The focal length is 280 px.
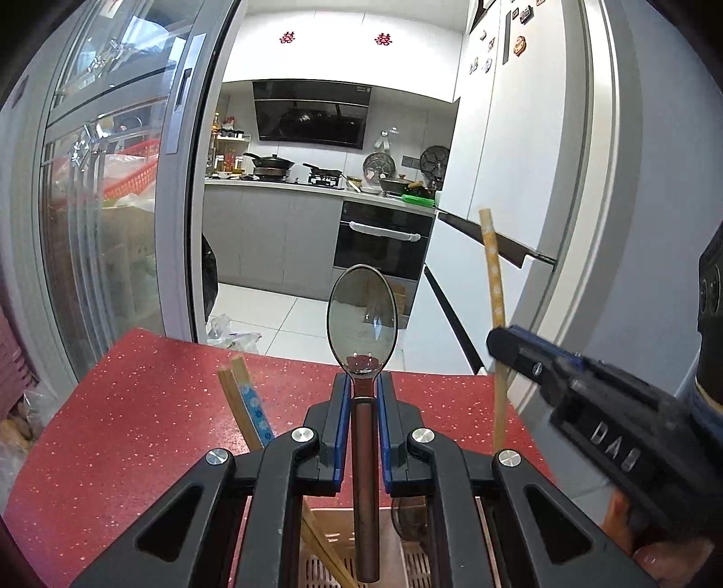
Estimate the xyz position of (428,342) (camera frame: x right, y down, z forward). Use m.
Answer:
(0.251, 0.128, 1.078)

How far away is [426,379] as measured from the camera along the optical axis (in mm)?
489

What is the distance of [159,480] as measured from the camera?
205 millimetres

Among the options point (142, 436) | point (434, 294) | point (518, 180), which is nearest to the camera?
point (142, 436)

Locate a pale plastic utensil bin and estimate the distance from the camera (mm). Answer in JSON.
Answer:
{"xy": [337, 522], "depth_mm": 134}

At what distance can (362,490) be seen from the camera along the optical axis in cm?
8.6

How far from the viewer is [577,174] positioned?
369 millimetres

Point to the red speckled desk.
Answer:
(135,429)

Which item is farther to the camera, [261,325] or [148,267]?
[261,325]

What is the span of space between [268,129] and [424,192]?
1.376m

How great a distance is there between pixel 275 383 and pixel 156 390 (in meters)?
0.195

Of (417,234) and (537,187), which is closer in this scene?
(537,187)

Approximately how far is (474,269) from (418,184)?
113.2 cm

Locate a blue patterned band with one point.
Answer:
(248,407)

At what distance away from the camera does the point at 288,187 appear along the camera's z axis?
1.635 meters

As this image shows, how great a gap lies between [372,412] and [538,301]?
51.7 cm

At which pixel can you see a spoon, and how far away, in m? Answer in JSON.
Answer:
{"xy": [361, 311], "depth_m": 0.123}

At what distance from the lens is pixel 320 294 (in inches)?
77.14

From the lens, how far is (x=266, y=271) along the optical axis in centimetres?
189.9

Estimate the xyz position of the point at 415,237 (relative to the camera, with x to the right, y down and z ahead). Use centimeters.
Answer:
(32.5, -45.9, 172.3)

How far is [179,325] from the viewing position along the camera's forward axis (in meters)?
0.439
